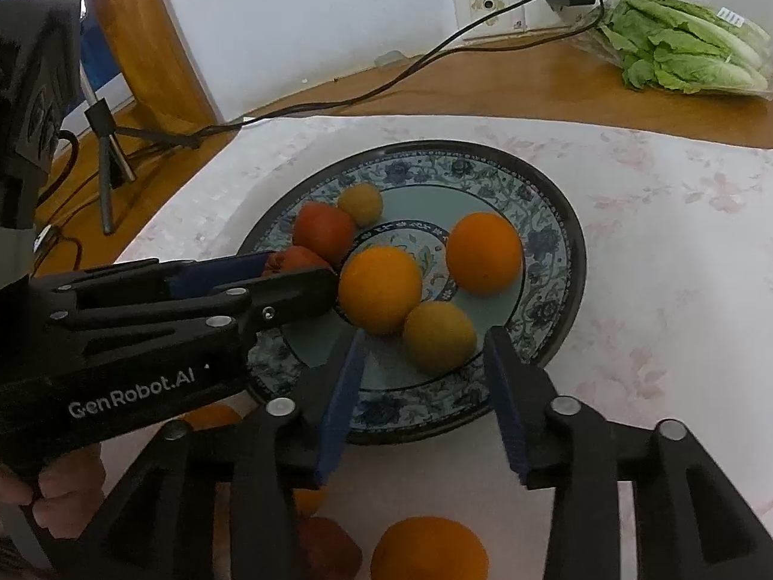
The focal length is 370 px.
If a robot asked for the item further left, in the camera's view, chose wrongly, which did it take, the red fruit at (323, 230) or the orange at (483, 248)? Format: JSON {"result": "the orange"}
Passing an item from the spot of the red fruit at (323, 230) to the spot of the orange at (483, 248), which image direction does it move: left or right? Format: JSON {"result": "right"}
